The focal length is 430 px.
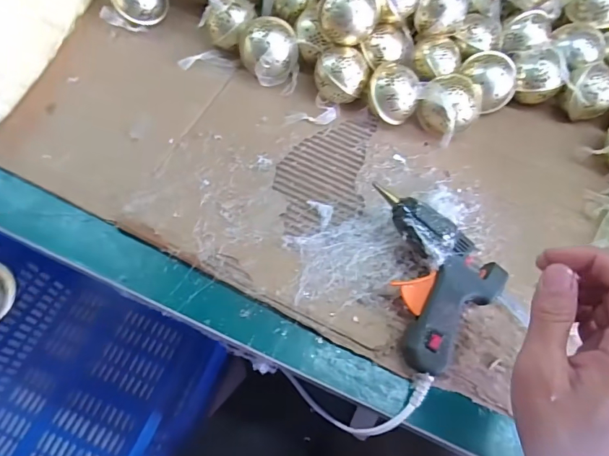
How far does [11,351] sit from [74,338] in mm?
127

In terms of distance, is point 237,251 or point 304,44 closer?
point 237,251

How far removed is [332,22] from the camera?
0.418 m

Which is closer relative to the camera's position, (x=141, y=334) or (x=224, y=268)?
(x=224, y=268)

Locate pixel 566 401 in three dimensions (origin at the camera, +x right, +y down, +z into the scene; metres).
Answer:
(0.140, 0.093, 0.234)

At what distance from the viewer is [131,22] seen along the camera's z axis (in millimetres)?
483

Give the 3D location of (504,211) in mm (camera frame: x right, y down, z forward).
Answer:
(193, -16, 421)

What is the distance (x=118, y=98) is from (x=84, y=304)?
0.770 m

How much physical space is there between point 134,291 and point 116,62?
0.268m

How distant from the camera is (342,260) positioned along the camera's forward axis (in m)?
0.384

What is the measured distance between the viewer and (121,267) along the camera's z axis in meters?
0.375

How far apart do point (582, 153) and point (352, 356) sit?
1.043 ft

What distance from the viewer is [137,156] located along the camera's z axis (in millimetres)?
423

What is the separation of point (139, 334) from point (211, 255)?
0.784 meters

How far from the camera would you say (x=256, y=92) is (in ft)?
1.531

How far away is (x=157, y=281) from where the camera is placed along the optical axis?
1.218ft

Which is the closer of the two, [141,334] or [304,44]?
[304,44]

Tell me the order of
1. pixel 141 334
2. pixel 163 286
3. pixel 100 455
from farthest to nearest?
1. pixel 141 334
2. pixel 100 455
3. pixel 163 286

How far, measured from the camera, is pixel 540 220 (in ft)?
1.376

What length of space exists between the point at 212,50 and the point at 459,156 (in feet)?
0.962

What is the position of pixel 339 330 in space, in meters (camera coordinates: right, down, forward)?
(0.029, 0.085, 0.359)

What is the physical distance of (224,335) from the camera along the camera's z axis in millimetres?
358

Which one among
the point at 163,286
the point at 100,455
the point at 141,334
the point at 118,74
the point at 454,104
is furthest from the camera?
the point at 141,334
